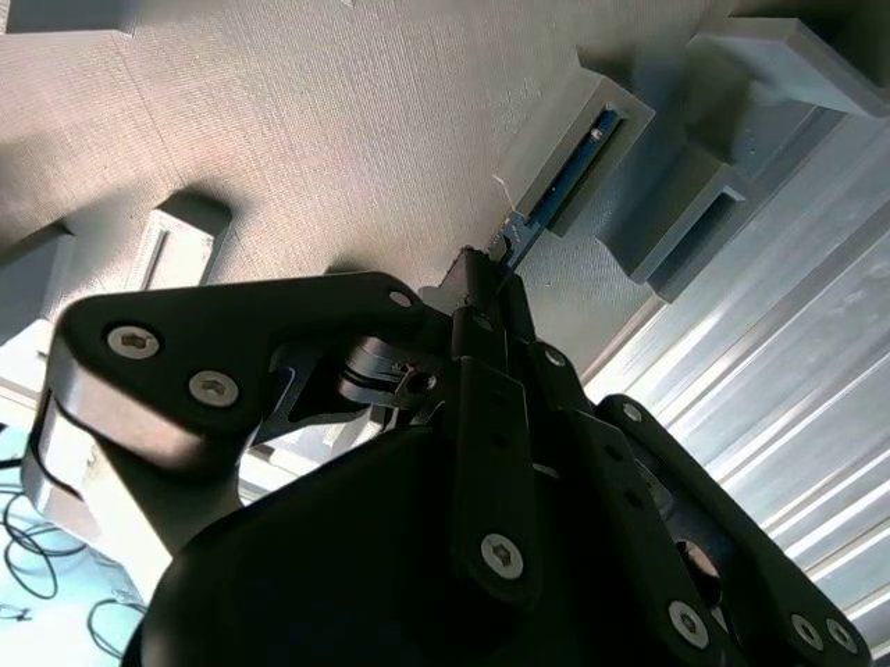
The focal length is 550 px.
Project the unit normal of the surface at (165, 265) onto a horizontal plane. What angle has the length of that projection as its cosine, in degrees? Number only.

81

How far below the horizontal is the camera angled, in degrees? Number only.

58

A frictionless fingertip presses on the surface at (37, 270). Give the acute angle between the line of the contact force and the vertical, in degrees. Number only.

86

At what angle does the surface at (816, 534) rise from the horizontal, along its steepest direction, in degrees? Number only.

0

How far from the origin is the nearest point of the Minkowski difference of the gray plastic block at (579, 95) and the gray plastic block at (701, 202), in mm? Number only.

21

